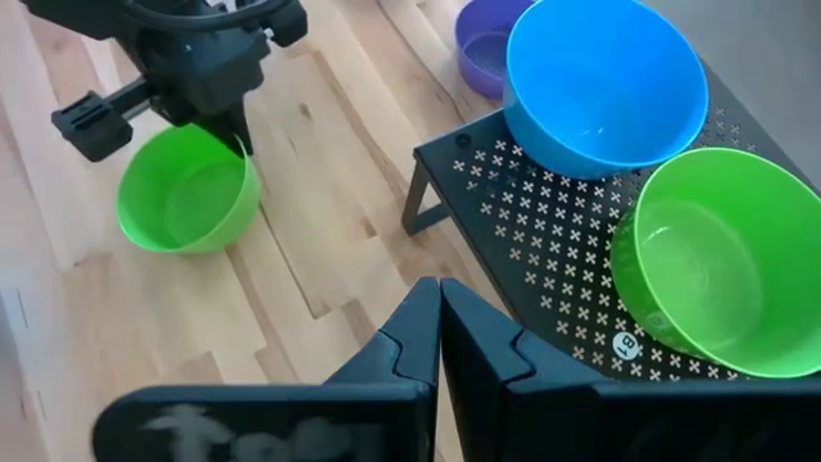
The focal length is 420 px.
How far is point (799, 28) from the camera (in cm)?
173.3
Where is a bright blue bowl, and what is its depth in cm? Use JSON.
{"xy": [606, 85], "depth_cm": 28.3}
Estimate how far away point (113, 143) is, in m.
0.274
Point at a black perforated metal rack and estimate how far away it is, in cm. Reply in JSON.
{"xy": [534, 217], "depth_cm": 25.4}
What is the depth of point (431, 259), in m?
0.397
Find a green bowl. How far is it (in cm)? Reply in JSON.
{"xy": [189, 186], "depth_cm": 39.6}
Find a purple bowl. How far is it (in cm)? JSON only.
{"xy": [482, 40], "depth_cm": 48.1}
